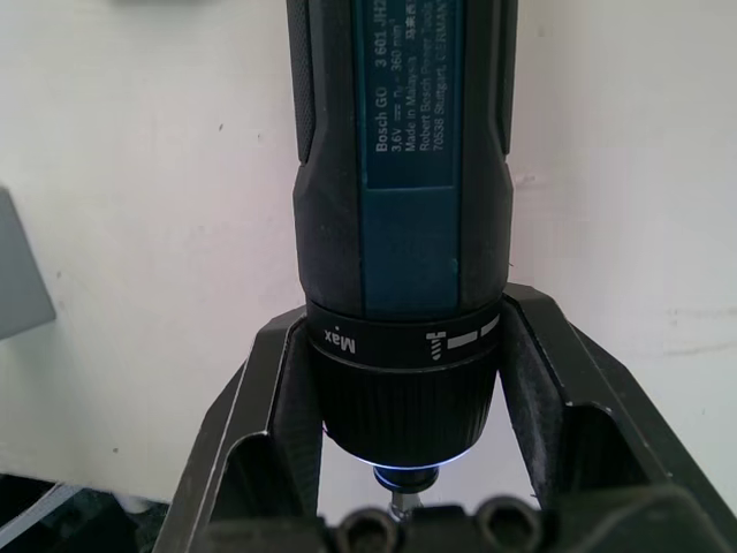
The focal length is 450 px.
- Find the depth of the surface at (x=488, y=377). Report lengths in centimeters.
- 8.5cm
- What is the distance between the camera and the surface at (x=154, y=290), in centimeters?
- 20.4cm
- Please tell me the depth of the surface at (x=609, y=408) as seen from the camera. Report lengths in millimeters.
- 61mm
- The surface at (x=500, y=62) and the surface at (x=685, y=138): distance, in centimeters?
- 7.7cm
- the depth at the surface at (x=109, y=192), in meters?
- 0.199m
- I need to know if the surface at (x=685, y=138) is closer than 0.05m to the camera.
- No
